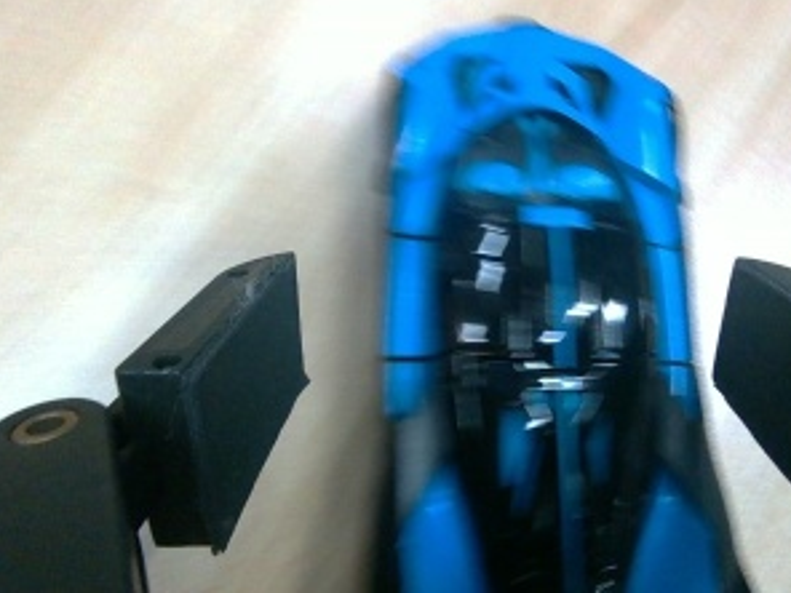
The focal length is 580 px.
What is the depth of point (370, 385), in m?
0.133
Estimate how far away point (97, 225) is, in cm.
13.8
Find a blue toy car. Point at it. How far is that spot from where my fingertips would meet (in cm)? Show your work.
Where the fingertips would meet: at (506, 311), depth ≈ 11.4 cm
Blue toy car: at (557, 492), depth ≈ 8.6 cm
Forward = object depth - fingertip depth = 8.6 - 11.4 = -2.8 cm
Right of the fingertips ≈ 0.5 cm
Down from the fingertips ≈ 2.5 cm
Total distance = √(forward² + right² + down²) = √((-2.8)² + 0.5² + 2.5²) = 3.8 cm
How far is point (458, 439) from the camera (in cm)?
8.9
